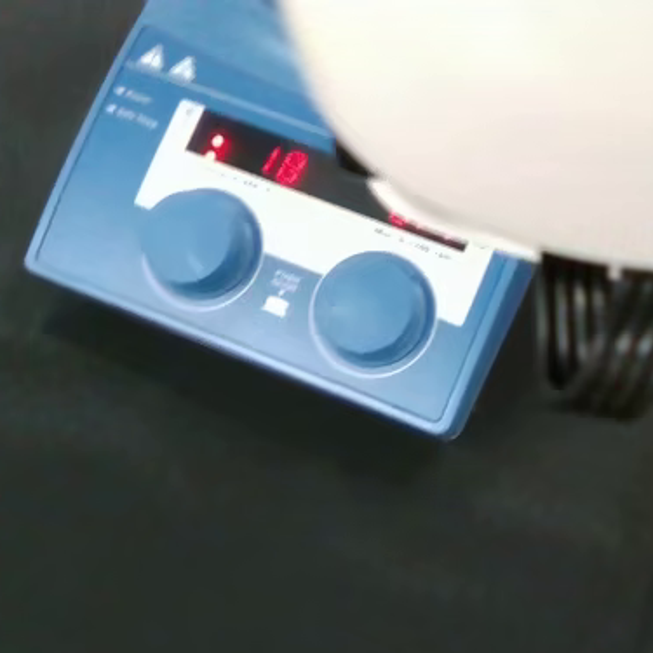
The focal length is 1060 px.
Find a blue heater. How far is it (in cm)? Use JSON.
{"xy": [302, 263], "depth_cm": 34.8}
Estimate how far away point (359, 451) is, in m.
0.36
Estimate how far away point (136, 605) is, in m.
0.33
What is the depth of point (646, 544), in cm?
34.2
